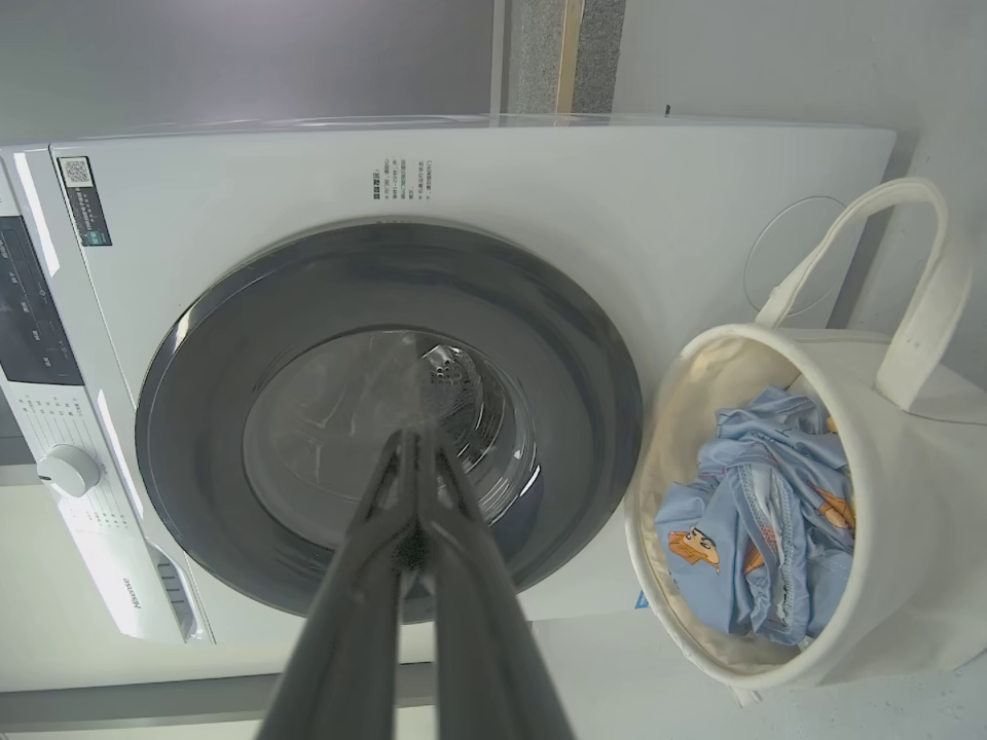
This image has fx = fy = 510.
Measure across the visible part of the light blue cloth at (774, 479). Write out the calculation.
Actual size ≈ 21.1 cm
Edge pixels: (723, 631), (802, 396)
Size in the image = √((802 − 723)² + (631 − 396)²) = 248 px
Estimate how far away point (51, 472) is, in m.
0.478
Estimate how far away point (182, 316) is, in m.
0.390
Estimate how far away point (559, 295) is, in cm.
40.3
